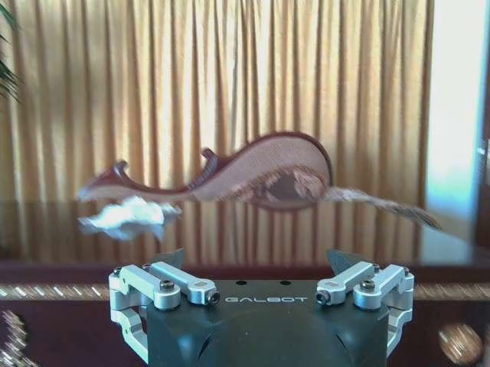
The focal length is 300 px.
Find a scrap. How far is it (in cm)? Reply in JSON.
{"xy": [123, 218], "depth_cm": 50.5}
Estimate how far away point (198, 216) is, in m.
0.538
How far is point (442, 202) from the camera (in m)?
1.898
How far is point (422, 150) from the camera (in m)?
2.438
